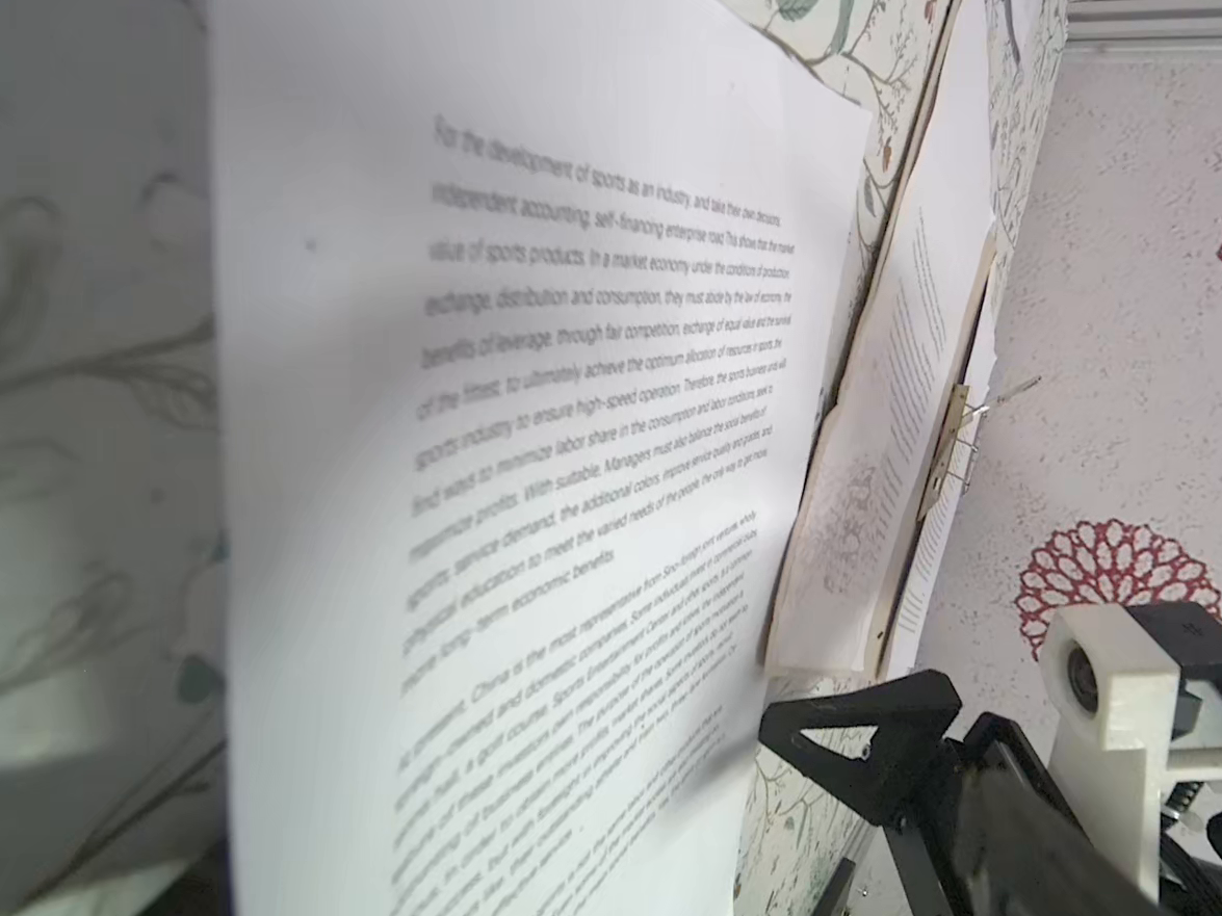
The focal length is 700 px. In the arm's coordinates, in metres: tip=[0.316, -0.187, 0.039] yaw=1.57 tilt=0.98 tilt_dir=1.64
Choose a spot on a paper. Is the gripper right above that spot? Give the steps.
Paper: pixel (539, 179)
Spot straight below the gripper: (445, 688)
Offset right in the image ~ 0.028 m
Offset up in the image ~ 0.073 m
Image right, in the arm's axes = (cos(yaw), sin(yaw)) = (cos(1.57), sin(1.57)) = (0.001, 1.000)
Image up, in the arm's axes = (-sin(yaw), cos(yaw)) = (-1.000, 0.001)
Move = offset right * image right + offset up * image up = 0.028 * (0.001, 1.000) + 0.073 * (-1.000, 0.001) = (-0.073, 0.028) m
Target = tip + move = (0.316, -0.187) + (-0.073, 0.028) = (0.243, -0.159) m
Distance to move = sqrt((-0.073)**2 + 0.028**2) = 0.078 m
Lined up (within 0.02 m)? 0.078 >= 0.02, so no
